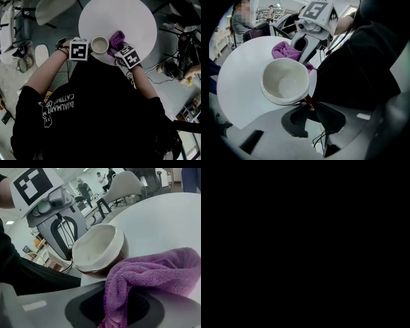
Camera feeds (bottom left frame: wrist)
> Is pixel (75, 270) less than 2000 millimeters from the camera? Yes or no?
Yes.
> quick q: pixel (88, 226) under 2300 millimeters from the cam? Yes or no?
Yes.
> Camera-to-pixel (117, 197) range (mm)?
779 millimeters.
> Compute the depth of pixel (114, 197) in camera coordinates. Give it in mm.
784 millimeters.
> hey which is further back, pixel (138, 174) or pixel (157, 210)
Pixel (138, 174).
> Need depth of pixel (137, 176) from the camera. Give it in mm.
760 millimeters.
